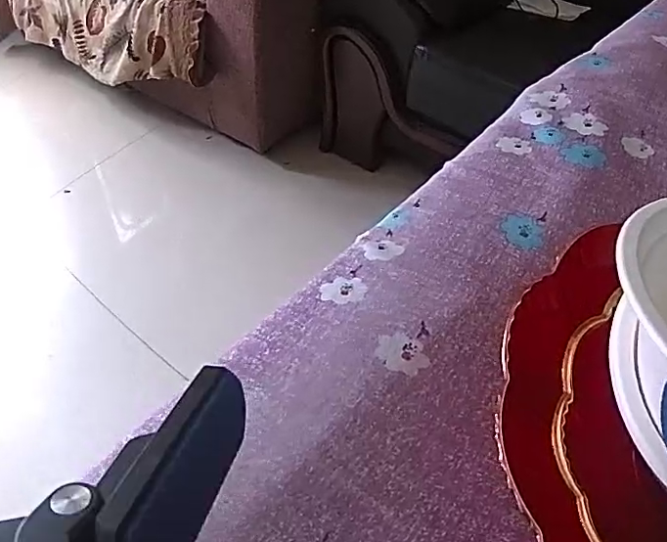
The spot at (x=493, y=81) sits 109.5 centimetres from the camera.
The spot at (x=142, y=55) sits 150.4 centimetres from the camera.
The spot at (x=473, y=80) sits 112.3 centimetres from the camera.
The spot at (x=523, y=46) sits 115.3 centimetres from the camera.
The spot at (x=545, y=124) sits 33.3 centimetres from the camera.
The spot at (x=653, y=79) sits 37.6 centimetres from the camera.
